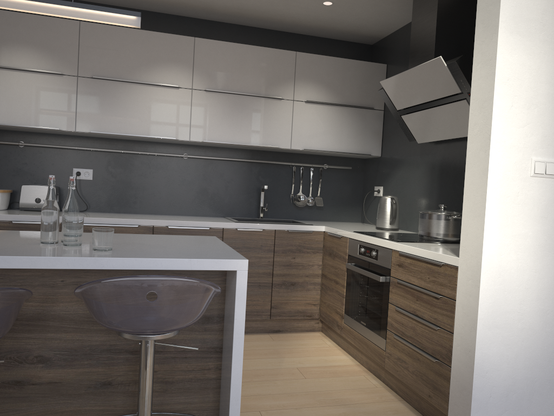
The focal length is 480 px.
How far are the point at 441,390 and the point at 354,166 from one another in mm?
2527

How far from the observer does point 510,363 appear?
2097 millimetres

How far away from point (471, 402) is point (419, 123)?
1.90 m

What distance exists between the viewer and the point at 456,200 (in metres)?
3.16

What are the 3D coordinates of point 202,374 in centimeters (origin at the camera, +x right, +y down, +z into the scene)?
(-30, 67, 193)

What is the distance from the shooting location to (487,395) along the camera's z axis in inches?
81.5

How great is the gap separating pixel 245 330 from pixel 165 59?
214 centimetres

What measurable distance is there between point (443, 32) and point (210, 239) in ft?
6.29

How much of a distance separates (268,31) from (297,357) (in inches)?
107

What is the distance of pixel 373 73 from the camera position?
411cm

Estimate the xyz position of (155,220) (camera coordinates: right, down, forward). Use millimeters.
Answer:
(-862, 90, 3403)

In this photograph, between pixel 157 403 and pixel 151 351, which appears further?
pixel 157 403

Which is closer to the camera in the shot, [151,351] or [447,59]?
[151,351]

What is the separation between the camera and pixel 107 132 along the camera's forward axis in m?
3.54

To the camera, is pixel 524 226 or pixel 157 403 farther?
pixel 524 226

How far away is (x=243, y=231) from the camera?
3.58 meters

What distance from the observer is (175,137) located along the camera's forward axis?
3.69m

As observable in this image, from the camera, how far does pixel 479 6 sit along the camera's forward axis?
2114 millimetres

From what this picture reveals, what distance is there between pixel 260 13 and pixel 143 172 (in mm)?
1587

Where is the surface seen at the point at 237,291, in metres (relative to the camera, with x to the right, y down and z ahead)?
(-0.14, 0.30, 1.75)

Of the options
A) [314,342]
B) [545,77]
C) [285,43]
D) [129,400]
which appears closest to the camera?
[129,400]

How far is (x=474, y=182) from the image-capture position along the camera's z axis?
6.87 ft

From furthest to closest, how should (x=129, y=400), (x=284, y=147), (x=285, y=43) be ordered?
1. (x=285, y=43)
2. (x=284, y=147)
3. (x=129, y=400)
